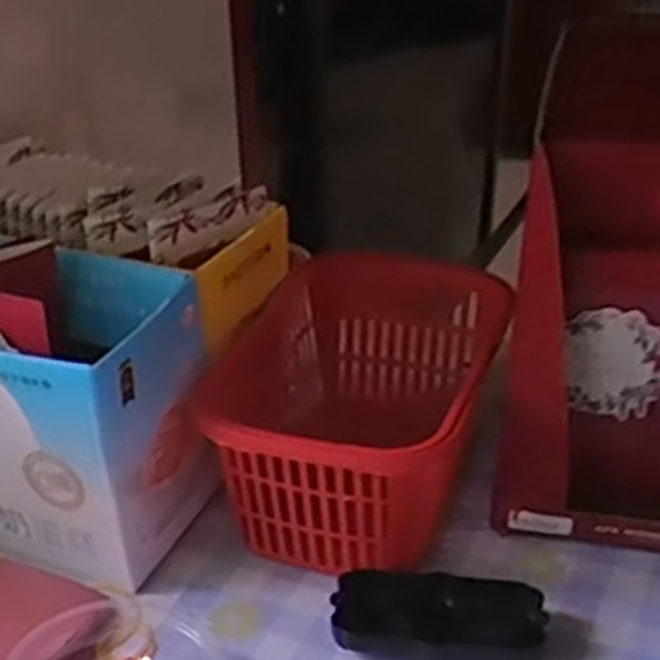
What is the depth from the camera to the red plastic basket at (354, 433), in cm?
65.2
